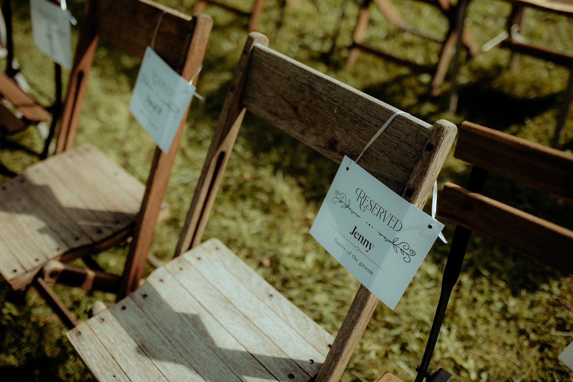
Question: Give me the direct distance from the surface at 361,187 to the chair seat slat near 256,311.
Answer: Looks like 237 mm.

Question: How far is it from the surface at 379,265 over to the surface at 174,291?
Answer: I'd say 294 mm.

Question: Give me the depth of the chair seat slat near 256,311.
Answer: It's 652 mm away.

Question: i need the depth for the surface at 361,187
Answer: 532 mm, roughly.

